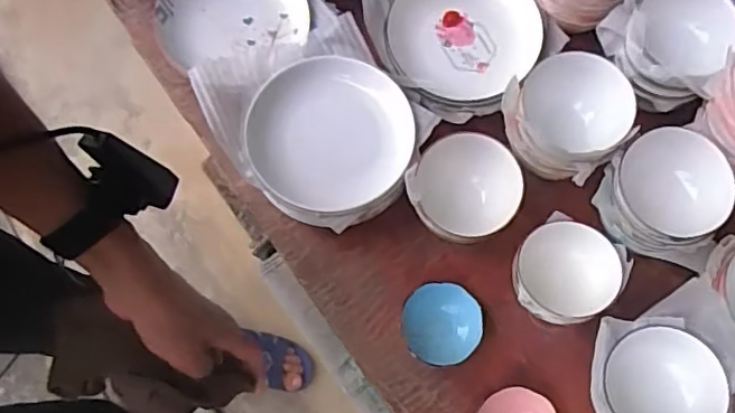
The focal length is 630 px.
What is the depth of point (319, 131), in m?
0.733
